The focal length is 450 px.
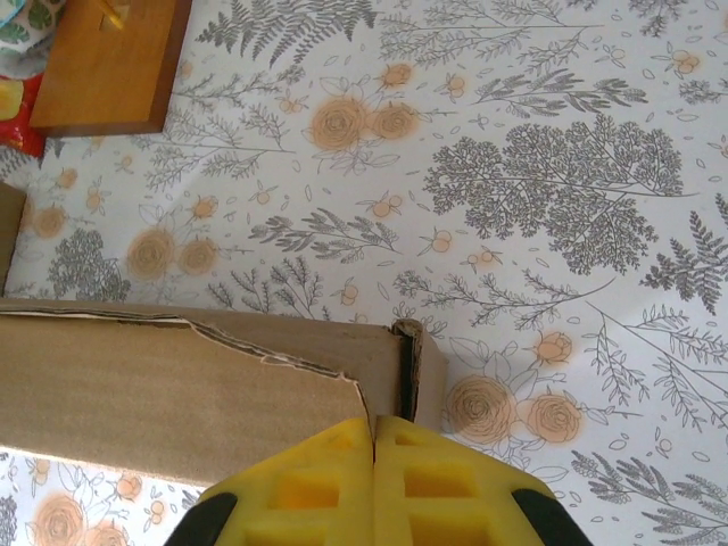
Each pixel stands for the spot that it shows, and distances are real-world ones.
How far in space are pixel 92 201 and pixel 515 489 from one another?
0.40m

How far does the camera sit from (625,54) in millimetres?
295

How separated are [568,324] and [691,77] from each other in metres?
0.18

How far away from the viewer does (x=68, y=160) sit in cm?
37.8

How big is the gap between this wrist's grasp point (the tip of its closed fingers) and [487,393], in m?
0.18

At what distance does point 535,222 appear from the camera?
0.918 ft

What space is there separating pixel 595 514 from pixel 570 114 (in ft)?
0.79

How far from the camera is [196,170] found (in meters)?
0.35

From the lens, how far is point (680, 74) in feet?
0.93

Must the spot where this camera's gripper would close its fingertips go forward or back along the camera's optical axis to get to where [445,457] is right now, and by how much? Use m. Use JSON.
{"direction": "back", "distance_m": 0.021}

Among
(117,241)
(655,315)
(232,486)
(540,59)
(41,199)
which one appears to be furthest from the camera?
(41,199)

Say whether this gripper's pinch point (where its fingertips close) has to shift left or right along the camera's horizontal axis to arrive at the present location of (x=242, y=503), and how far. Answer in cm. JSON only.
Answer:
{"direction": "left", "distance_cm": 1.9}

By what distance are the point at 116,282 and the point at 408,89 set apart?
263mm

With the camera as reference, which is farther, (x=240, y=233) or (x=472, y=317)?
(x=240, y=233)

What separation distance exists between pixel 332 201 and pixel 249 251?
0.07 meters

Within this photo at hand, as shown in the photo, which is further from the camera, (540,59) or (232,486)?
(540,59)

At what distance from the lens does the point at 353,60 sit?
0.34 metres

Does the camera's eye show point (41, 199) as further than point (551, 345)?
Yes

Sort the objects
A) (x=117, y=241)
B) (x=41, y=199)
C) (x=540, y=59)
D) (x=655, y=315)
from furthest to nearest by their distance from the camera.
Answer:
(x=41, y=199)
(x=117, y=241)
(x=540, y=59)
(x=655, y=315)

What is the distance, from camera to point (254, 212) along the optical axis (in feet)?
1.07

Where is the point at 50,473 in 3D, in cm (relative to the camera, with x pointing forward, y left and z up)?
(30.9, 22.3, -14.1)

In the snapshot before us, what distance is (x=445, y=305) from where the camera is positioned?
0.916 feet

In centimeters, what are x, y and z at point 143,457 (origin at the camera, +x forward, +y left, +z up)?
(12.4, 6.3, -5.2)

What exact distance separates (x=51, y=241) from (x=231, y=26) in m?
0.23

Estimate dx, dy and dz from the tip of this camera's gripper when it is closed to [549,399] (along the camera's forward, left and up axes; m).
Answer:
(0.160, -0.103, -0.037)

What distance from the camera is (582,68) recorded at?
29.8 cm

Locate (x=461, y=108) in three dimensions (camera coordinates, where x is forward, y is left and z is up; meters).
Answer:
(0.311, -0.066, 0.115)
